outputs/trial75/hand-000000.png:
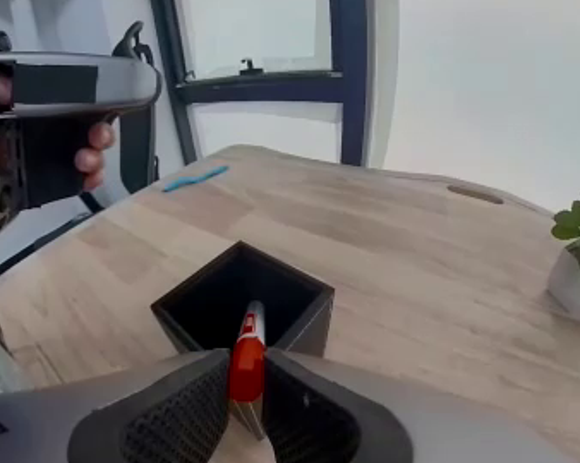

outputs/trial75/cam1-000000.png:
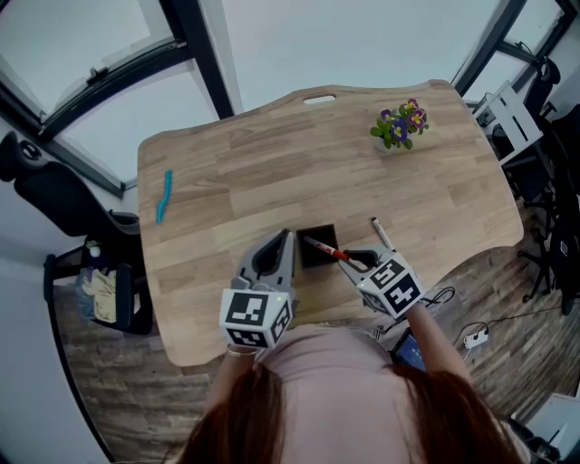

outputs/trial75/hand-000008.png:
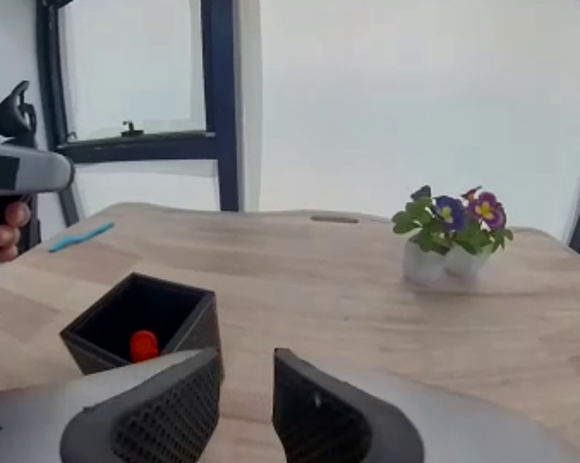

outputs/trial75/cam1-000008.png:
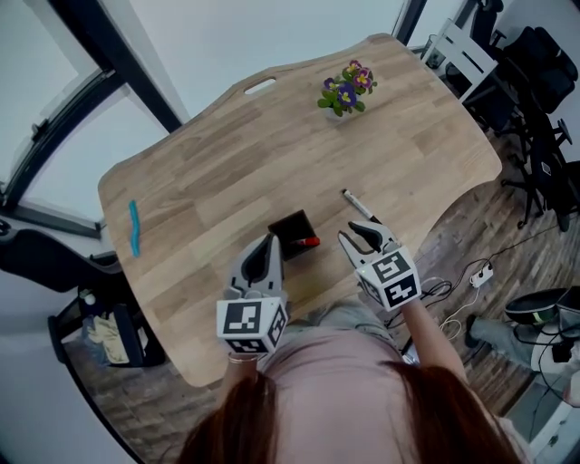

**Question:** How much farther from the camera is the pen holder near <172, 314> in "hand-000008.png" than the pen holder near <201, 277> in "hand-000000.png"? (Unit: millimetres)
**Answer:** 28 millimeters

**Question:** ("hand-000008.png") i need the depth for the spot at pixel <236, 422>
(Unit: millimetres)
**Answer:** About 203 millimeters

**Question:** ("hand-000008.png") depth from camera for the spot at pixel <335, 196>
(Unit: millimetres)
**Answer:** About 1022 millimeters

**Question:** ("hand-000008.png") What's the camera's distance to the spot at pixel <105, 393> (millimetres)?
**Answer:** About 58 millimeters

